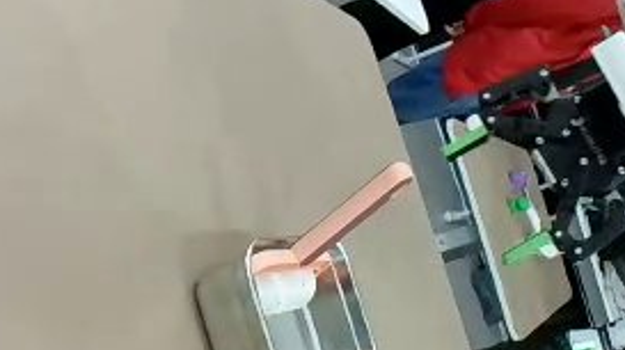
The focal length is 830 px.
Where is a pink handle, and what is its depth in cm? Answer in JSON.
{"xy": [394, 179], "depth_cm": 61.9}
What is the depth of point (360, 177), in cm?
100.1
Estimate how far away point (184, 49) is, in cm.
68.1
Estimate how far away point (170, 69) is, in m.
0.651
